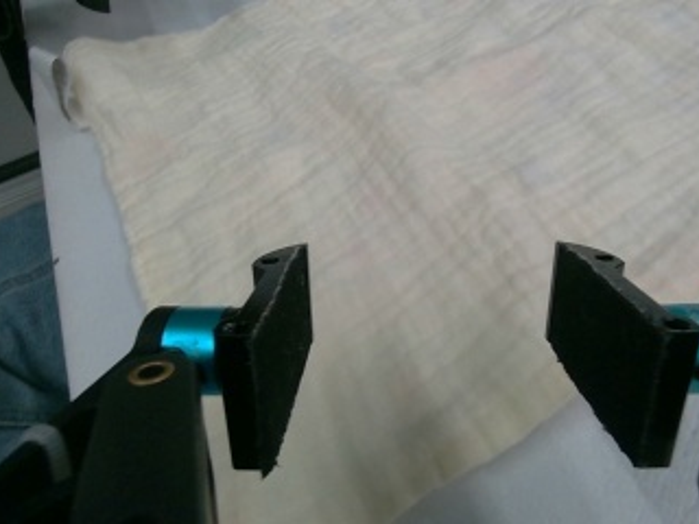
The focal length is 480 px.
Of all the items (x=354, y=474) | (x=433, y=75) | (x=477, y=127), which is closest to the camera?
(x=354, y=474)

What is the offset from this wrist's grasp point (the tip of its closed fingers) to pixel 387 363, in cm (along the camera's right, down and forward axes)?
(-0.4, 2.6, 3.7)

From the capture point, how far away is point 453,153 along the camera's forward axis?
194 mm

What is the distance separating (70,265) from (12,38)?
267 mm

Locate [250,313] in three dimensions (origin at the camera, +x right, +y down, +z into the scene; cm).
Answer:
(-1.6, 0.8, 7.9)

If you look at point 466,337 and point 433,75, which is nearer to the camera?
point 466,337

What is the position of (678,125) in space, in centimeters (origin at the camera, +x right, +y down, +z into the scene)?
(12.9, -5.4, 17.7)

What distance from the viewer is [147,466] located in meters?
0.052

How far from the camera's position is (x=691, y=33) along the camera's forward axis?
0.205m

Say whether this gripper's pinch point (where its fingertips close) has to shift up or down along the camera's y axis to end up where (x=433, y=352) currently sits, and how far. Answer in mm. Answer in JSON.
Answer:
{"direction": "down", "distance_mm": 22}

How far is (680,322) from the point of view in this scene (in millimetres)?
66

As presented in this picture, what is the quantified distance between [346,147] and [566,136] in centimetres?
9.2

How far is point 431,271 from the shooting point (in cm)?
16.4

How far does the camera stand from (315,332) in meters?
0.161

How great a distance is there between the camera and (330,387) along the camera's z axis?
14.9cm

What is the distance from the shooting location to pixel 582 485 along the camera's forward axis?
0.118 m

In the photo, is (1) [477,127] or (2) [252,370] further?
(1) [477,127]

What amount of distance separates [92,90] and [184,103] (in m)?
0.071

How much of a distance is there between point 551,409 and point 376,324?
0.194 feet

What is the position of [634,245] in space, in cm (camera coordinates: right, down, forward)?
(9.5, -0.6, 15.2)

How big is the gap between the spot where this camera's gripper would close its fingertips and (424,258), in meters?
0.058

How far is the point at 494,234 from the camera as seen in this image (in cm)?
16.7

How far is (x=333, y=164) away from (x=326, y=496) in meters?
0.131

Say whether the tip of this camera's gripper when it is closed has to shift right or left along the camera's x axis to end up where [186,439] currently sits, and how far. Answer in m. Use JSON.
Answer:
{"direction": "left", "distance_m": 0.035}

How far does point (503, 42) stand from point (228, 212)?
0.516ft

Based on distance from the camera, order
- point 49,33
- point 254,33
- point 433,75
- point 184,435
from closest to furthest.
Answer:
point 184,435 → point 433,75 → point 254,33 → point 49,33
